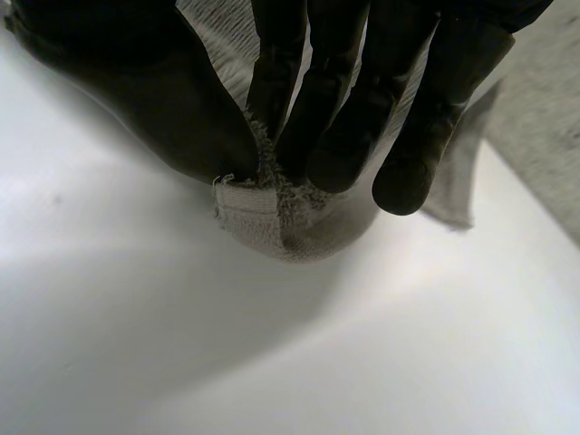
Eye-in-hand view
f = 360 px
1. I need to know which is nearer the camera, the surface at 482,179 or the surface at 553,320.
surface at 553,320
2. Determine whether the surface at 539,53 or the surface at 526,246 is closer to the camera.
surface at 526,246
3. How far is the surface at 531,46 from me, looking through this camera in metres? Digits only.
0.446
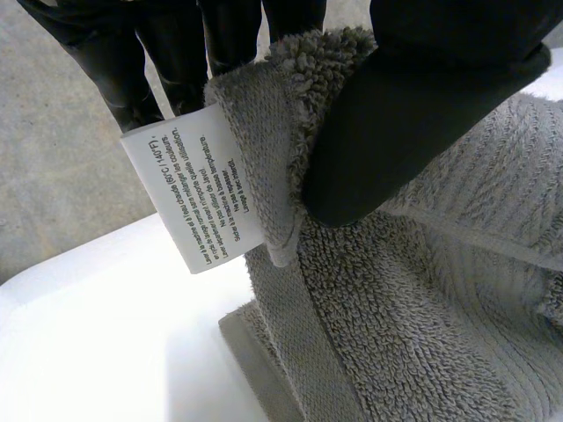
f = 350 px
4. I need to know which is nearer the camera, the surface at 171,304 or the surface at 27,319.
surface at 171,304
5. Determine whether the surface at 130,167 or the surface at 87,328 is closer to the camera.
surface at 87,328
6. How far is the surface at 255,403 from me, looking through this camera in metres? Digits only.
0.194
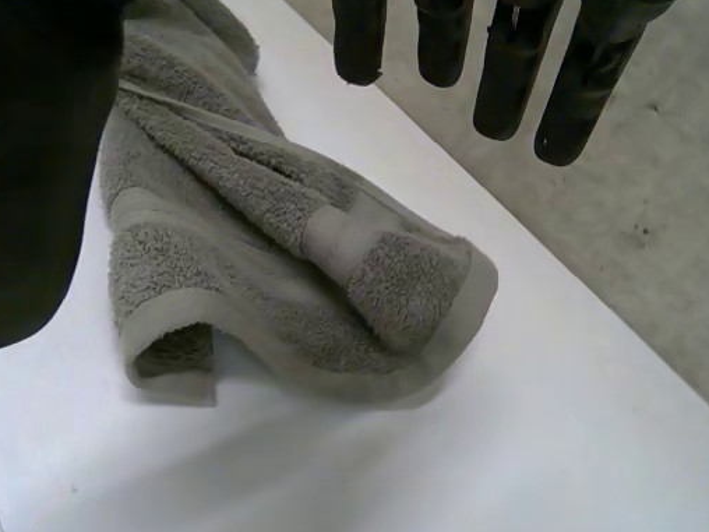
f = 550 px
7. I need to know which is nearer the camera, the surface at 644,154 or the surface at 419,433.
surface at 419,433
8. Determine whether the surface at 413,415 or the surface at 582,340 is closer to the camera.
surface at 413,415
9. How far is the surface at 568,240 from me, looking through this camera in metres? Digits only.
0.589
